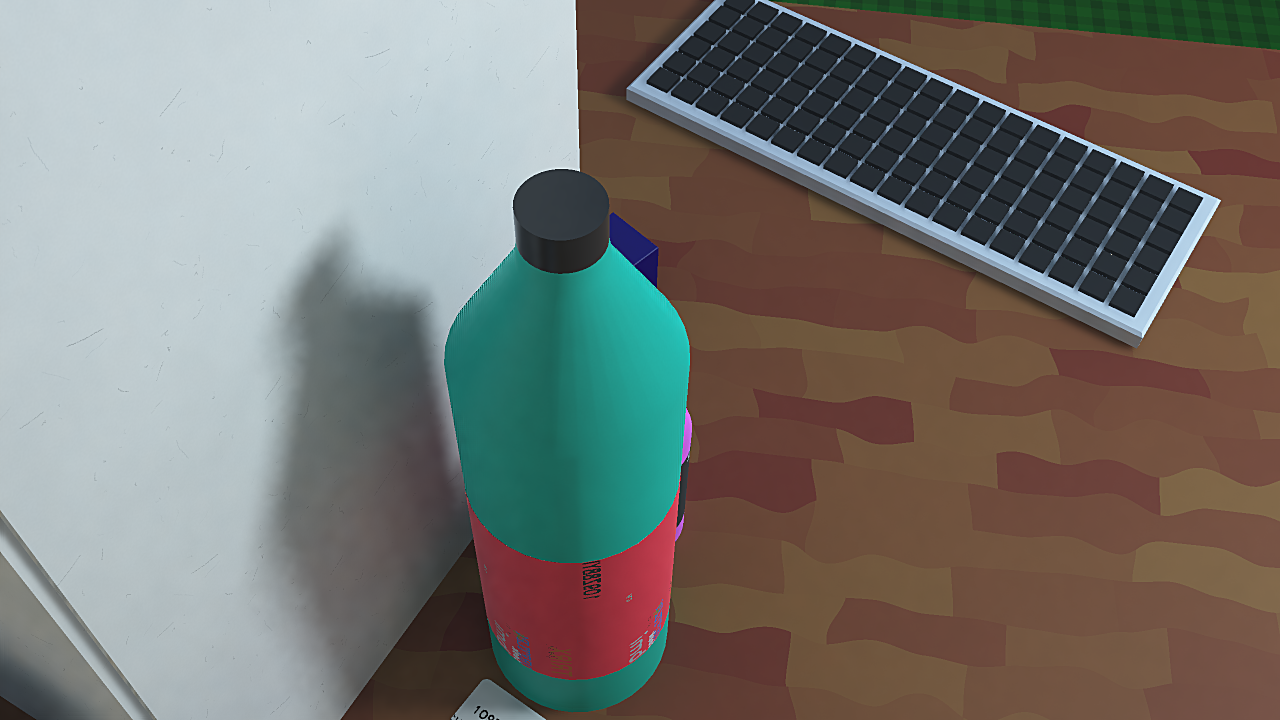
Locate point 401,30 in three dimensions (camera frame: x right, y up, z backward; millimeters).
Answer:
(-77, 106, -431)

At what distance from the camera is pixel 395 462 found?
568 mm

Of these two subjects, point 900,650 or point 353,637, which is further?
point 900,650

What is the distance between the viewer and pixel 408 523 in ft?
2.00

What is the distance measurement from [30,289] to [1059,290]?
0.60m

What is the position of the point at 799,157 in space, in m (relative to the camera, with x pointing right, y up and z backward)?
(0.100, 0.127, -0.841)

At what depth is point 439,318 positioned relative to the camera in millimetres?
547

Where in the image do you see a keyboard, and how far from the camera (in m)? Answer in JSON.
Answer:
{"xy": [932, 161], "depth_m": 0.839}

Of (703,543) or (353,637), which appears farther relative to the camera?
(703,543)

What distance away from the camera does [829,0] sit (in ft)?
7.65

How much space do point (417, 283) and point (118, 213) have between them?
0.577 feet

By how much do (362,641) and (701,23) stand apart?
0.49 metres

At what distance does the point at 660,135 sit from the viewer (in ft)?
2.85

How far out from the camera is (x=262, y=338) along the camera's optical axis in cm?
43.4

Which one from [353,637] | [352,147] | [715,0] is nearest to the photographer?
[352,147]

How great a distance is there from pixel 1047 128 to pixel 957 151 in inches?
2.64

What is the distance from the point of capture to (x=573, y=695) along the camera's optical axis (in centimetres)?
62.4

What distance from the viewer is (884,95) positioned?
87.1 cm
